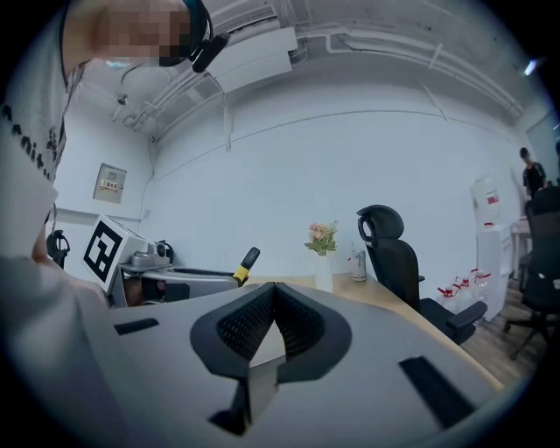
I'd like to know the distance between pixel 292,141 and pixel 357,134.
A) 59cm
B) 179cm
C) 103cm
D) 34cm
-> A
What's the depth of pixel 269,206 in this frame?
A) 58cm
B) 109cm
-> B
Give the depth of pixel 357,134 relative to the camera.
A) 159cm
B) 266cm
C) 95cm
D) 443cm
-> C
